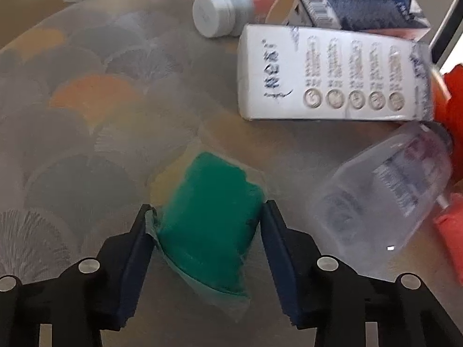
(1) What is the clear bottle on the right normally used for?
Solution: Holding liquid
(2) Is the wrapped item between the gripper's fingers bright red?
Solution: No, the wrapped item between the fingers is green.
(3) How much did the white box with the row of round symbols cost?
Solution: The photo doesn't show a price for the box, so I can't tell.
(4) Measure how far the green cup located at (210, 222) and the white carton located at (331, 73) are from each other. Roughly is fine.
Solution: 11 centimeters
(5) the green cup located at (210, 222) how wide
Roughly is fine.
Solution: 4 centimeters
